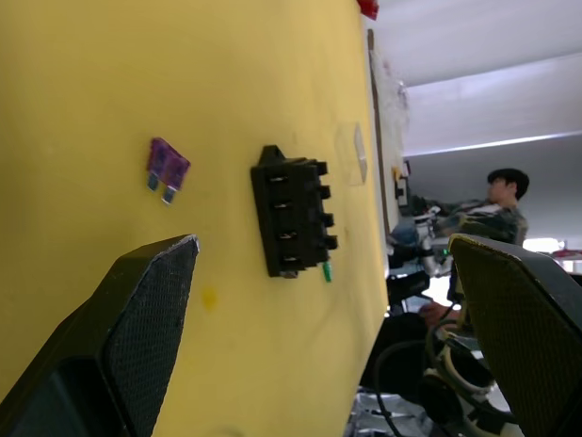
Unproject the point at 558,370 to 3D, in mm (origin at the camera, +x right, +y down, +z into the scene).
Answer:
(45, 26, 62)

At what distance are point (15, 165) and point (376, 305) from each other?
19.27 inches

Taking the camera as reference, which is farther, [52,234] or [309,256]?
[309,256]

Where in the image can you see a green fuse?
(326,271)

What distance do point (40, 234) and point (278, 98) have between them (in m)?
0.195

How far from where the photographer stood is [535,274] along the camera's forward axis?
0.230 feet

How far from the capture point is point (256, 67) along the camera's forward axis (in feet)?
0.757

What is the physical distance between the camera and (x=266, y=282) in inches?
8.39

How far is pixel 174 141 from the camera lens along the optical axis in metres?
0.146

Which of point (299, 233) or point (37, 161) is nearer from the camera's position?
point (37, 161)

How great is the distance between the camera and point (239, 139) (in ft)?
0.661

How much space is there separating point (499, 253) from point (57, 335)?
0.086 meters

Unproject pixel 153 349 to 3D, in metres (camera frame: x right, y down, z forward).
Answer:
(-0.027, 0.026, 0.073)

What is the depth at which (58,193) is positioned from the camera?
9.9 cm

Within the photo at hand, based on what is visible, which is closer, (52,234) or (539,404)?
(539,404)

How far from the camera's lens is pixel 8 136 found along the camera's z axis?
0.089m

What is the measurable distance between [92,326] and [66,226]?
0.050m

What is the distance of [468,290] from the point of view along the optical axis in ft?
0.306
